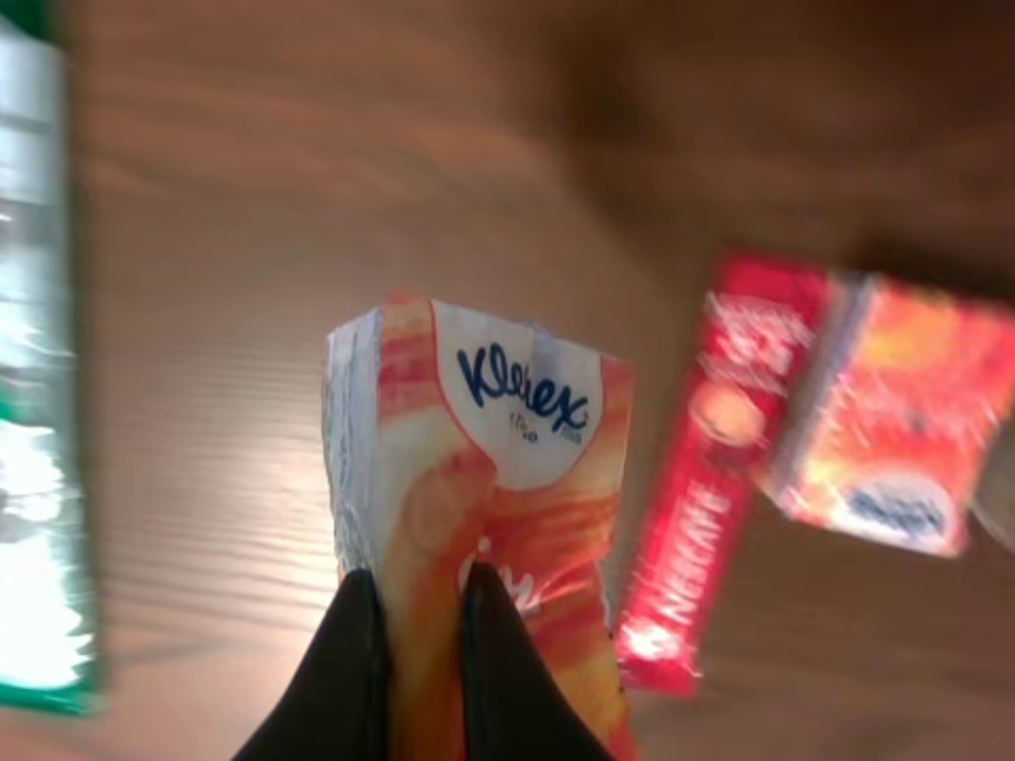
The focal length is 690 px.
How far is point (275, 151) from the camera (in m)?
0.227
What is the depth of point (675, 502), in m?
0.239
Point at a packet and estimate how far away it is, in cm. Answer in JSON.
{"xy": [931, 358], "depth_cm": 19.3}
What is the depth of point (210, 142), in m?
0.229
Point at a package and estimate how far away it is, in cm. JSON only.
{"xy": [766, 305], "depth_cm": 22.0}
